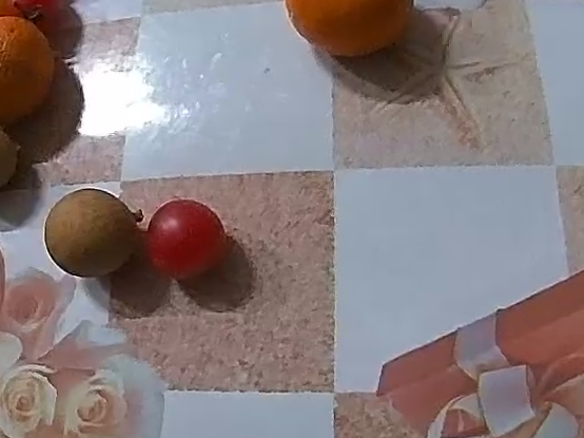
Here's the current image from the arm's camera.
The distance from the camera to the small fruit near (91, 232) is 0.170 m.
The small fruit near (91, 232) has a width of 0.026 m.
